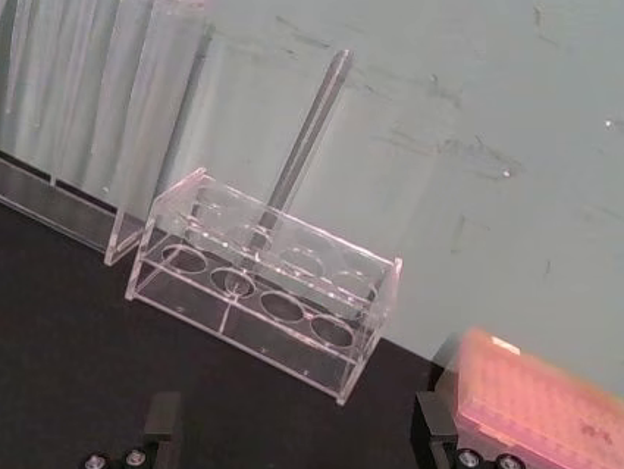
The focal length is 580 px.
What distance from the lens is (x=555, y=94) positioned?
1.159 ft

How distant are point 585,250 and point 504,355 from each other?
3.36 inches

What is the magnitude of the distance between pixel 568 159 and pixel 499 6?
102 mm

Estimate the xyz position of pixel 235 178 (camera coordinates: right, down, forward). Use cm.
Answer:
(-5.7, -4.1, 42.3)

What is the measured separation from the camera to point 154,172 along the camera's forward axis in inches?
17.14

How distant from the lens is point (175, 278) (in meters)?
0.390

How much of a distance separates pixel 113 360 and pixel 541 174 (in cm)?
28.1

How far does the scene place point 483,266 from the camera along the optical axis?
40.4 cm

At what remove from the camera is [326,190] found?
410 millimetres

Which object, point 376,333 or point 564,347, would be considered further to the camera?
point 564,347

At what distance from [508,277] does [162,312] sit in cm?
23.3

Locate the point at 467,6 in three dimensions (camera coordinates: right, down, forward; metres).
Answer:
(0.091, -0.134, 0.345)

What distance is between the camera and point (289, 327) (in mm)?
396

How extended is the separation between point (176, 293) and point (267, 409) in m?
0.101

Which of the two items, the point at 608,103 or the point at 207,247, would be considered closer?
the point at 608,103

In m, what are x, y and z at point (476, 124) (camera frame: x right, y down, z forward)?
(0.103, -0.069, 0.370)

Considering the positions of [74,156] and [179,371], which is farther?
[74,156]

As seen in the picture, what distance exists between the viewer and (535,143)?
14.43 inches

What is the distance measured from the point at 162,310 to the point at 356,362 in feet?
0.413

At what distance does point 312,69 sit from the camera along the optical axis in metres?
0.380

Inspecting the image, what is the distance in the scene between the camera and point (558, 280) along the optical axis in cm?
39.6
